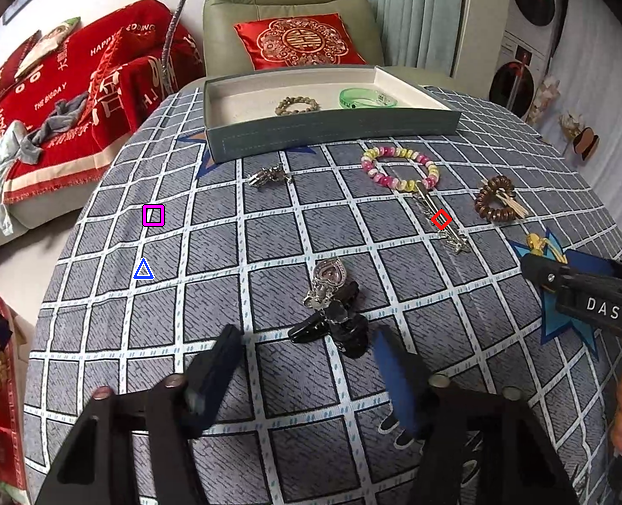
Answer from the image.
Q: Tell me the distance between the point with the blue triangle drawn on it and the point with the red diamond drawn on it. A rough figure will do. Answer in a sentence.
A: The distance from the point with the blue triangle drawn on it to the point with the red diamond drawn on it is 211 mm.
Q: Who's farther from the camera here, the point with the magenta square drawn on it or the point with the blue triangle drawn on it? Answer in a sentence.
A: Out of the point with the magenta square drawn on it and the point with the blue triangle drawn on it, the one further from the camera is the point with the magenta square drawn on it.
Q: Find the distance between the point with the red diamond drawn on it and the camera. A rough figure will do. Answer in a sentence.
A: The point with the red diamond drawn on it has a depth from the camera of 172 mm.
